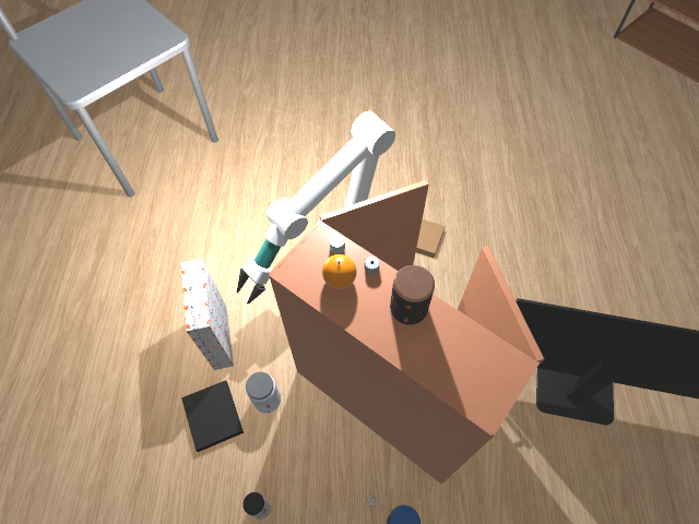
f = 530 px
- pixel column 653, row 402 z-depth: 157 cm.
- pixel column 537, row 319 z-depth: 123 cm.
- the jar @ column 263, row 392 z-depth: 144 cm.
- the can @ column 257, row 505 z-depth: 132 cm.
- the monitor @ column 605, row 359 z-depth: 134 cm.
